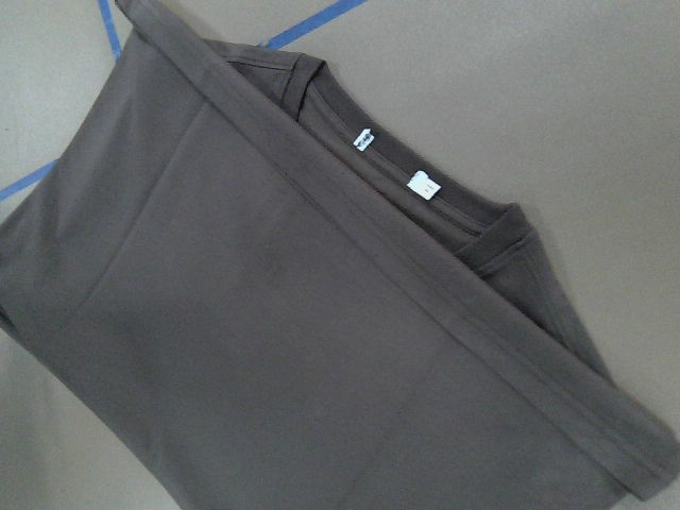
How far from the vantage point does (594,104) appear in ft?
0.94

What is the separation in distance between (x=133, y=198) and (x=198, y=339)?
0.13 metres

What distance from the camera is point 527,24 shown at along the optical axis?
29.9cm

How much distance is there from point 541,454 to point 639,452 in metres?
0.05

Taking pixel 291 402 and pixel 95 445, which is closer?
pixel 291 402

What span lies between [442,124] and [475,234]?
0.07 metres

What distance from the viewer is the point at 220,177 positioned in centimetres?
37.9

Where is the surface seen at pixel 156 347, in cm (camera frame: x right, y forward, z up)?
(-15.2, 40.5, -7.8)

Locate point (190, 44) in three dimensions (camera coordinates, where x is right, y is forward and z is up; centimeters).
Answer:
(-11.8, 38.5, 16.4)

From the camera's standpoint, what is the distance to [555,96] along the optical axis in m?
0.29

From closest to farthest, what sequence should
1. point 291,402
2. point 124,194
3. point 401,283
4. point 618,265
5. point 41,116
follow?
point 618,265 < point 401,283 < point 291,402 < point 124,194 < point 41,116

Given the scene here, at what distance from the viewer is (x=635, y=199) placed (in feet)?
0.92

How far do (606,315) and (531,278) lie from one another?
0.150ft

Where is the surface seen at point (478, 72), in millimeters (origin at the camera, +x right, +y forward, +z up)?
(87, 310, 114)

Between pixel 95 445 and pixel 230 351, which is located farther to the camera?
pixel 95 445

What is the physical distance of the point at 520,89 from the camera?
0.30 meters

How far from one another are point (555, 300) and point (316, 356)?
0.535 ft

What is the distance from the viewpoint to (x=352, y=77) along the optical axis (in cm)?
33.9

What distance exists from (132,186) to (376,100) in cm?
21.8

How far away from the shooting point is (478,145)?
12.22 inches

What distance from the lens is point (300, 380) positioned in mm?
356

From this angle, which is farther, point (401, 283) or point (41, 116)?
point (41, 116)

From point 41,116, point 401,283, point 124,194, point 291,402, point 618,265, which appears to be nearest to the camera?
point 618,265
